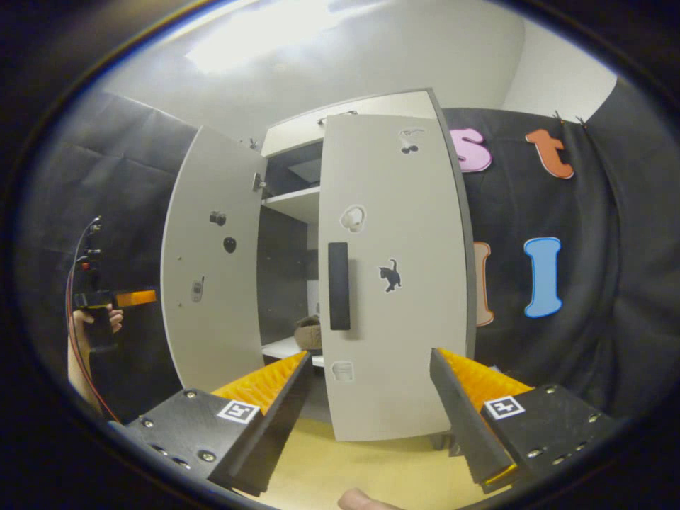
So how far away from us is the surface at (513, 256) in this picture (cm)? Reply in plain English. -> That's 61.1 cm.
Estimate how far from the lens the surface at (474, 127) is. Measure in cm. Reply in plain English. -> Roughly 68.8 cm.
Is the surface at (447, 255) less than 60 cm away from where the picture was taken? (Y/N) -> Y.
What's the distance from my viewpoint to the surface at (539, 318) (cm)? Reply in plain English. -> I'd estimate 54.4 cm.
Out of the surface at (466, 348) and the surface at (249, 358), which one is the farther away? Reply in plain English. -> The surface at (249, 358) is further away.
Find the distance between the surface at (498, 275) and the camera. Measure in cm. Reply in plain English. -> Its depth is about 62.9 cm.
Taking depth into account, what's the distance between the surface at (447, 255) and the surface at (513, 256) (cm)? Reply in plain English. -> Around 47.6 cm, point to point.
